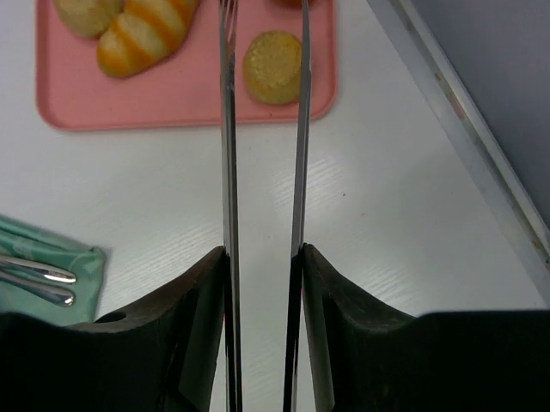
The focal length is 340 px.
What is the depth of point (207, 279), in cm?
10.3
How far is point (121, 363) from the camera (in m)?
0.05
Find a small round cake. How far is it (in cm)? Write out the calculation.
Pixel: (273, 56)
Edge pixels: (271, 31), (271, 105)
Size in the image = 105 - 31 = 74 px
Real size ≈ 6.6 cm
Distance from the camera = focal length × real size / size in the image = 340 × 6.6 / 74 = 30.3 cm
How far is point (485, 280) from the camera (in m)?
0.32
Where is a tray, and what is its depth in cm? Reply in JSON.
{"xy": [172, 94], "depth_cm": 34.7}
